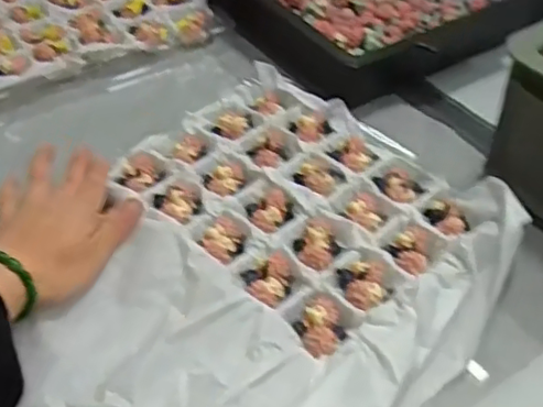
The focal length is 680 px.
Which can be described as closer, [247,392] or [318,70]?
[247,392]

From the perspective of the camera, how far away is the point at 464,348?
0.428m

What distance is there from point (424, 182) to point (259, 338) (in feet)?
0.644

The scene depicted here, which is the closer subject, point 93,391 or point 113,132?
point 93,391

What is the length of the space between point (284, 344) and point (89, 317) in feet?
0.395

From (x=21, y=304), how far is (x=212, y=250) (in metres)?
0.126

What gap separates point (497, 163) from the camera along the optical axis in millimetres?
536

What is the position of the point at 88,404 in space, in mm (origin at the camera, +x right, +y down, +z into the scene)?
(-100, 110, 369)

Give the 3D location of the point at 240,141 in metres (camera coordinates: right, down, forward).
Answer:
(-0.025, -0.050, 0.548)

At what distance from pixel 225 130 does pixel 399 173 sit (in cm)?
14.5

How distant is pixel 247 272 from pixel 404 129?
0.241m

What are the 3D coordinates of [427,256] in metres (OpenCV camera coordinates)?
(0.109, 0.037, 0.472)

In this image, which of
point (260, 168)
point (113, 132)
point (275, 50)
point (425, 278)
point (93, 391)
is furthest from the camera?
point (275, 50)

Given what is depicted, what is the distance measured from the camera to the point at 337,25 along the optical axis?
67.9cm

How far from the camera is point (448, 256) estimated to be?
18.08 inches

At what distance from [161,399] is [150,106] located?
0.323 m

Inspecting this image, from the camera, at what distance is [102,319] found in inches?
16.19

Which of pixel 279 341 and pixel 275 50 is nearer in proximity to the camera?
pixel 279 341

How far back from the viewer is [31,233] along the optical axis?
40.5 centimetres

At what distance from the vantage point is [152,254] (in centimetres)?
44.2

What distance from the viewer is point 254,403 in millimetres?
374

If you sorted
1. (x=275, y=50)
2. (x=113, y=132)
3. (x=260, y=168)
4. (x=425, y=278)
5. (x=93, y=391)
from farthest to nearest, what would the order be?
(x=275, y=50) > (x=113, y=132) > (x=260, y=168) > (x=425, y=278) > (x=93, y=391)

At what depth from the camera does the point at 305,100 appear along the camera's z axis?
578 millimetres
